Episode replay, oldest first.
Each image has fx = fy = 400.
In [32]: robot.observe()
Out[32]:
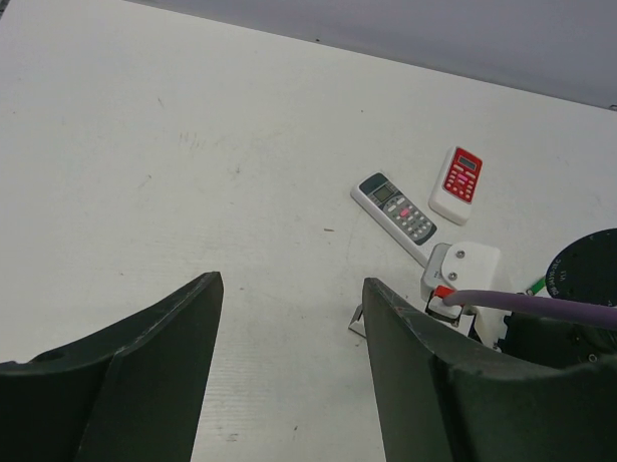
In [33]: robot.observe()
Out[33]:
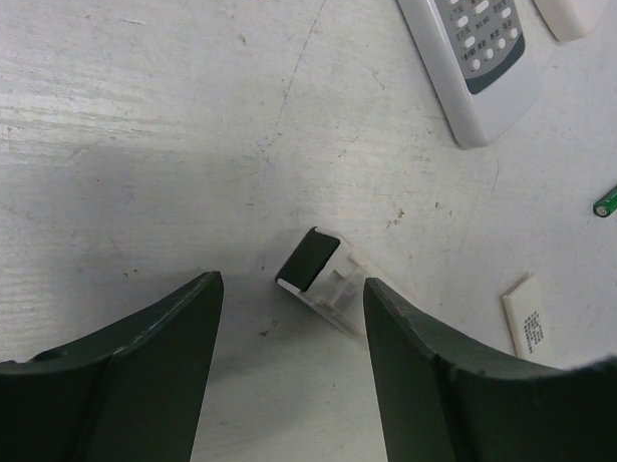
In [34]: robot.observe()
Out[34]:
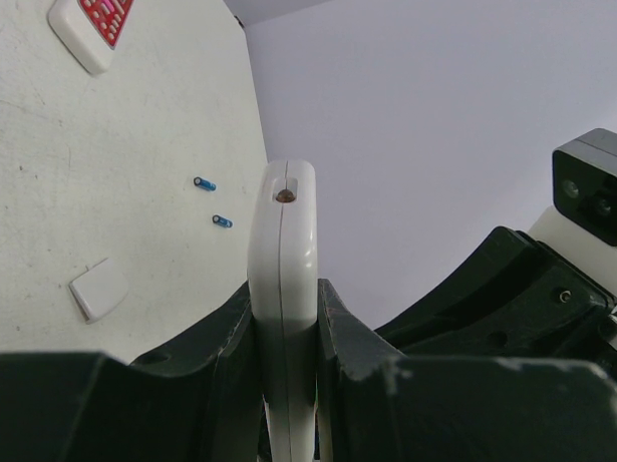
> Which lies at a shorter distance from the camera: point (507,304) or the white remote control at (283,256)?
The white remote control at (283,256).
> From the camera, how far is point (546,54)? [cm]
Around 75.5 centimeters.
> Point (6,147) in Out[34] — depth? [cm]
Around 23.8 centimeters.
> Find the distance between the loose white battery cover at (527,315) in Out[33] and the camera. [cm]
Around 24.1 centimeters.
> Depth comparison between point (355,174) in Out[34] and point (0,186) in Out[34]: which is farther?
Point (355,174) in Out[34].
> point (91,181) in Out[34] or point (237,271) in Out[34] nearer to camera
Point (91,181) in Out[34].
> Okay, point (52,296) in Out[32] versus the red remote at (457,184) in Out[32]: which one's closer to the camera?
Point (52,296) in Out[32].
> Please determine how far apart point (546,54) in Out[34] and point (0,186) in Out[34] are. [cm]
Around 88.2 centimeters.
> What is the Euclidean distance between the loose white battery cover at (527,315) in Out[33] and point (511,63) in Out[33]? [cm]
Around 14.7 centimeters.
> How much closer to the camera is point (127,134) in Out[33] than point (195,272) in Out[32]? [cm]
24.3 centimeters.
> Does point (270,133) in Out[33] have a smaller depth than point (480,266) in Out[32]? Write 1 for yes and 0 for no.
1
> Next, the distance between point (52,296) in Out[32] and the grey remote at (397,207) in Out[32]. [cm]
Around 36.1 centimeters.
